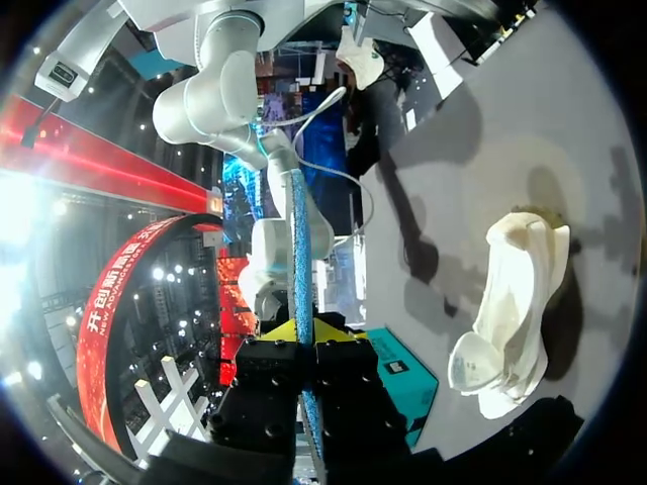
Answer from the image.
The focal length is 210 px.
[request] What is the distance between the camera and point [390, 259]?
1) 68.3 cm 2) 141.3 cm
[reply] 1
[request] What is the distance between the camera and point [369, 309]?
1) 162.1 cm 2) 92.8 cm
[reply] 2
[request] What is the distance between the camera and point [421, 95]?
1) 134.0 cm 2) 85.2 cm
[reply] 1
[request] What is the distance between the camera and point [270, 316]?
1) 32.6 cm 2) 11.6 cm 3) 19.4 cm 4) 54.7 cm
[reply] 1
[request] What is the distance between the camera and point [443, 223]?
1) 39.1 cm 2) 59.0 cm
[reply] 1
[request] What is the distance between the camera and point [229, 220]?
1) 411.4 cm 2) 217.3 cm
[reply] 2
